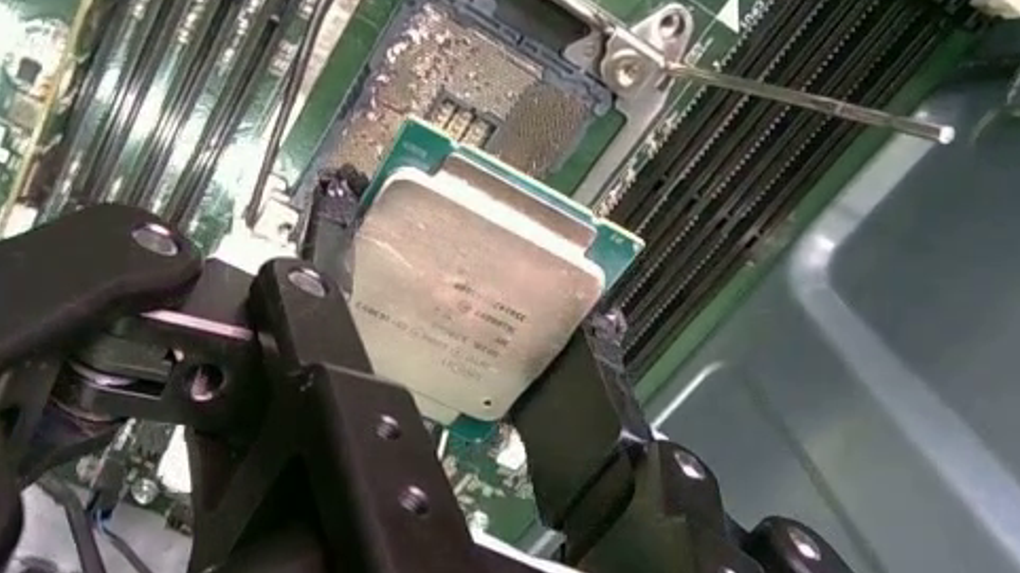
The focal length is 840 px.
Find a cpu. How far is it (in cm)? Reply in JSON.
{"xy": [475, 301], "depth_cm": 14.7}
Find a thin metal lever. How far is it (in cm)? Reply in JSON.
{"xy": [809, 102], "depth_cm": 14.1}
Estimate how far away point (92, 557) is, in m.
0.222
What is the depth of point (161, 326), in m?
0.103
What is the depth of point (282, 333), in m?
0.103
